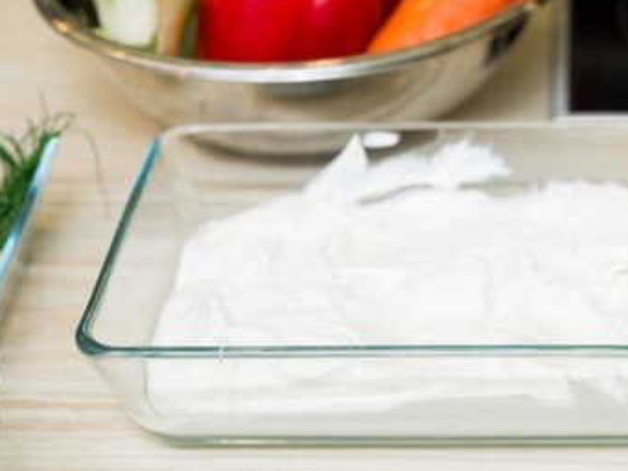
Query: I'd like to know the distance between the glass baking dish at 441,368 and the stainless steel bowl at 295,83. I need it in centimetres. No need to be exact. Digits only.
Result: 22
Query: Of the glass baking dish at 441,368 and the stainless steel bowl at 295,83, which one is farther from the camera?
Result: stainless steel bowl
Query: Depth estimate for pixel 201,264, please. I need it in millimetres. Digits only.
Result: 1068
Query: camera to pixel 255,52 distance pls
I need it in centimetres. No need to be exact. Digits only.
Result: 120
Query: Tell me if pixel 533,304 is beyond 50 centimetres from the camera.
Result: Yes.
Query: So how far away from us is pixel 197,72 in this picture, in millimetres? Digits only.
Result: 1143
